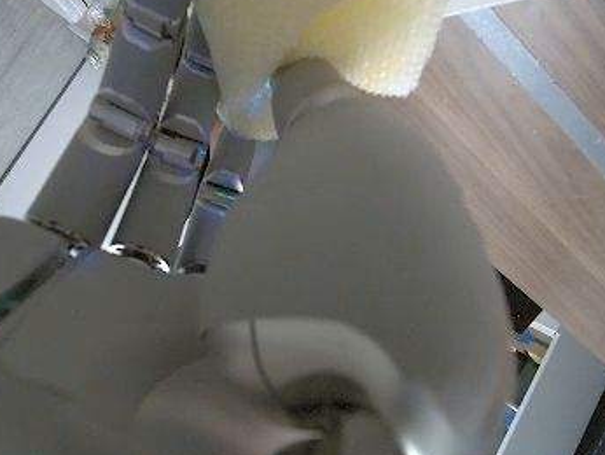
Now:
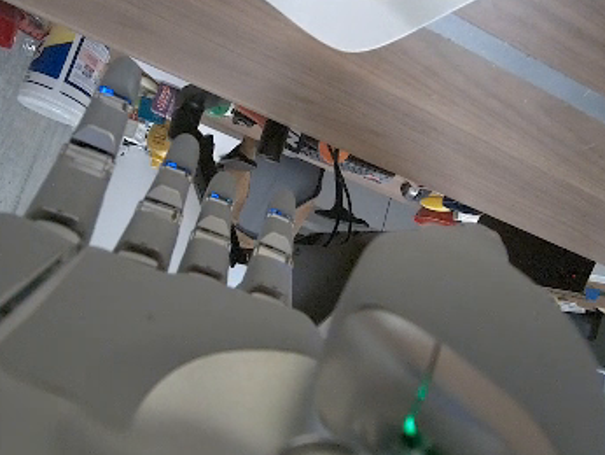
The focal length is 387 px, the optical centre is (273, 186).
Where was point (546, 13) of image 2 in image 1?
[590, 40]
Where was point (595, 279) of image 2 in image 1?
[535, 325]
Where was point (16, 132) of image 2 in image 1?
[9, 10]
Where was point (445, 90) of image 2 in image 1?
[459, 95]
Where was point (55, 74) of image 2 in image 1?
out of view
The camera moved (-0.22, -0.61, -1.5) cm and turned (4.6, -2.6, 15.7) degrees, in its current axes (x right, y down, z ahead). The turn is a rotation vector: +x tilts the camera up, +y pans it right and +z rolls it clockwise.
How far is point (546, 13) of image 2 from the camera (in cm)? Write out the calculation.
In image 1: (590, 40)
Lens distortion: small, but non-square pixels can throw off triangulation
Depth ≈ 18.5 cm
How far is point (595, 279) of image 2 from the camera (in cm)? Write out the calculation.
In image 1: (535, 325)
Lens distortion: small, but non-square pixels can throw off triangulation
Depth ≈ 162.6 cm
